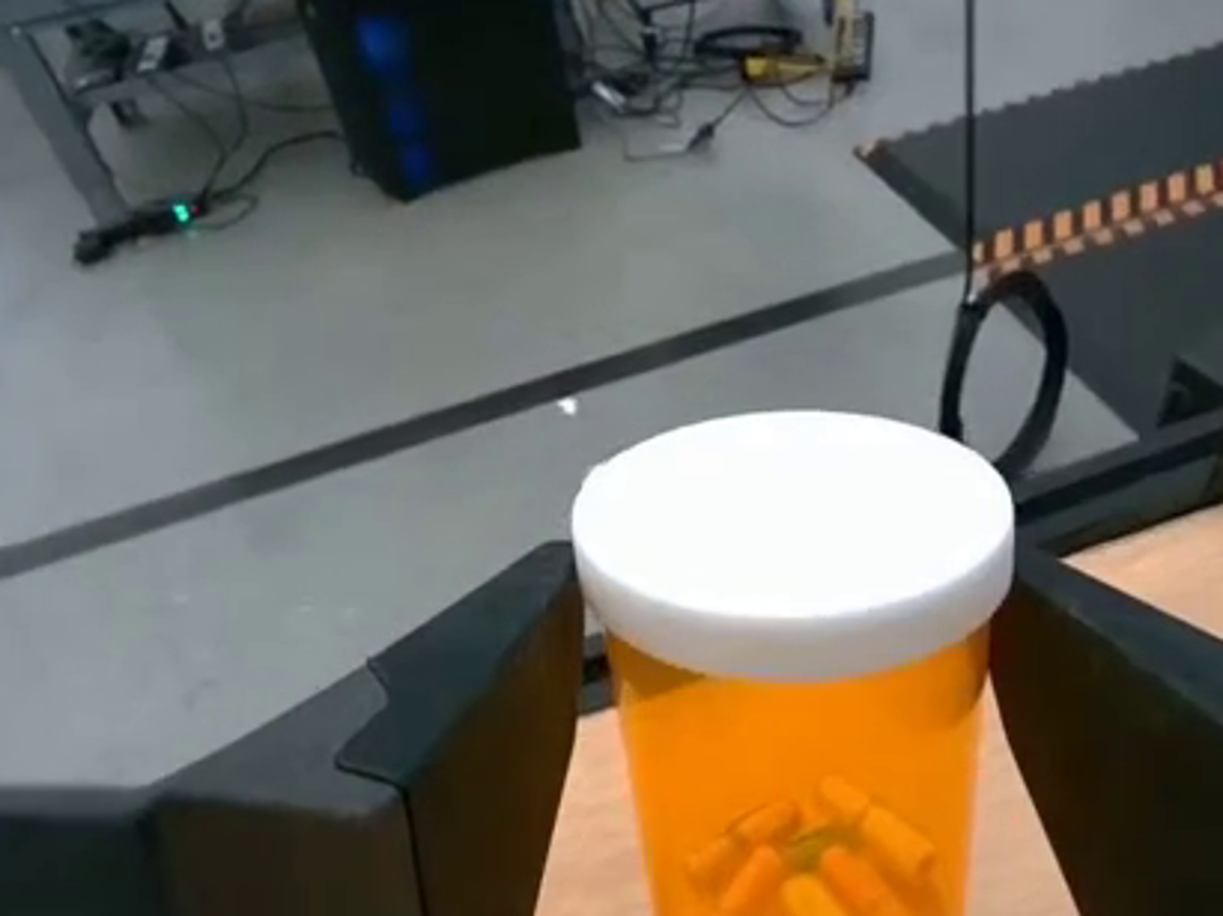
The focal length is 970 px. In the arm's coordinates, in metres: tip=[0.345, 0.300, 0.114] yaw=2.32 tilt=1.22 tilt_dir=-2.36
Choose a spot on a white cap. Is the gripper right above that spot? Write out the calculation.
White cap: pixel (797, 541)
Spot straight below the gripper: (774, 594)
Error right in the picture ~ 0.002 m
Error up in the picture ~ -0.008 m, after correcting for the viewing angle (in raw pixels, the point is above the landing spot)
Picture right, in the arm's axes = (cos(yaw), sin(yaw)) = (cos(2.32), sin(2.32)) = (-0.681, 0.732)
Picture up, in the arm's axes = (-sin(yaw), cos(yaw)) = (-0.732, -0.681)
Move = error right * picture right + error up * picture up = 0.002 * (-0.681, 0.732) + (-0.008) * (-0.732, -0.681) = (0.004, 0.007) m
Goal = tip + move = (0.345, 0.300) + (0.004, 0.007) = (0.349, 0.307) m
Distance to move = sqrt(0.004**2 + 0.007**2) = 0.008 m
Lined up (within 0.02 m)? 0.008 < 0.02, so yes
